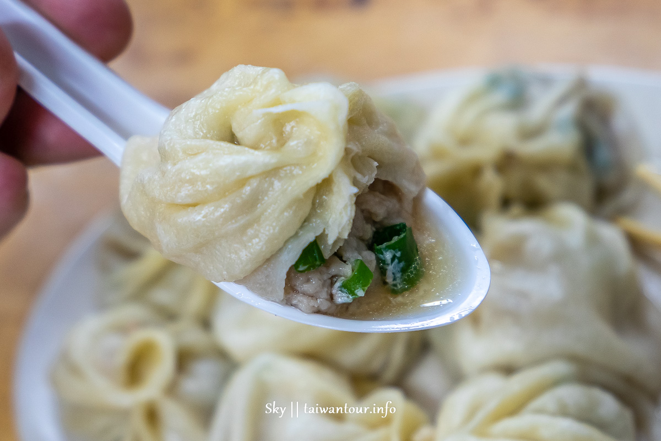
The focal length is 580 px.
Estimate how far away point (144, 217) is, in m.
0.10
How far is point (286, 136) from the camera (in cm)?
8.9
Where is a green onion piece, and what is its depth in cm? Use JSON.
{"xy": [397, 257], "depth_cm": 9.4}
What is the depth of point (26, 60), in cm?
12.2
